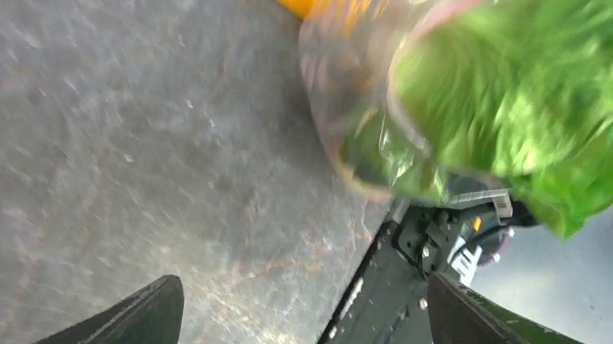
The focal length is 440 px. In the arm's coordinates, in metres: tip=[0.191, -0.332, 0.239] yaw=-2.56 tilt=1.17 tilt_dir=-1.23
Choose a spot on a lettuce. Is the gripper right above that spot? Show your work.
Lettuce: at (534, 95)
Going straight down, the gripper lands at: (168, 310)
Error right in the picture ≈ 0.104 m
Error up in the picture ≈ 0.086 m
Picture right, in the arm's axes = (cos(yaw), sin(yaw)) = (cos(-2.56), sin(-2.56)) = (-0.836, -0.549)
Picture up, in the arm's axes = (-sin(yaw), cos(yaw)) = (0.549, -0.836)
Move = error right * picture right + error up * picture up = 0.104 * (-0.836, -0.549) + 0.086 * (0.549, -0.836) = (-0.040, -0.129) m
Goal = tip + move = (0.191, -0.332) + (-0.040, -0.129) = (0.151, -0.461) m
Length of the move = sqrt((-0.040)^2 + (-0.129)^2) = 0.135 m
Lined up (within 0.02 m)? 0.135 >= 0.02, so no
